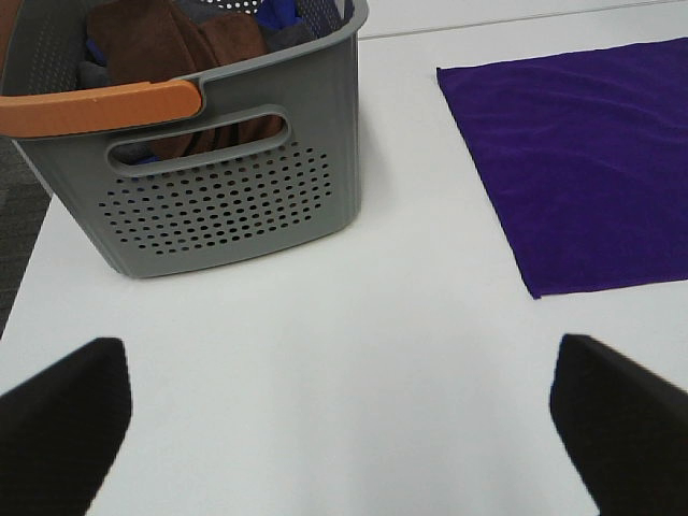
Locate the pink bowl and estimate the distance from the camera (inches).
This image doesn't seem to have a pink bowl in it.
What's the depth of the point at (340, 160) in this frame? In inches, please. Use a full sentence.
Relative to the camera, the point at (340, 160) sits at a depth of 16.3 inches.
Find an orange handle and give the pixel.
(98, 108)
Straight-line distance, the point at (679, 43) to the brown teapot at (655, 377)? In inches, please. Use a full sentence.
I don't see the brown teapot anywhere in the frame.
